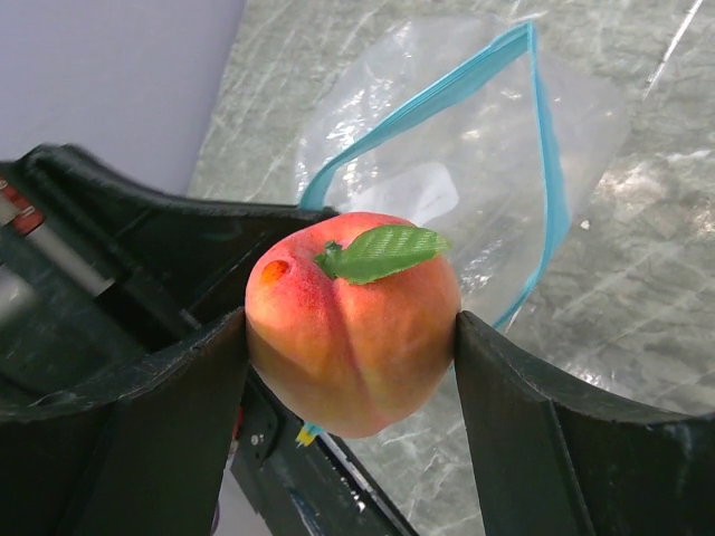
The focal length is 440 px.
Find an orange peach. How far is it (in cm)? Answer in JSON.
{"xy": [353, 356], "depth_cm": 12.1}
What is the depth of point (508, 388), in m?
0.09
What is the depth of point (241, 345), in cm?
13.6
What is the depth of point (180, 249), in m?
0.18
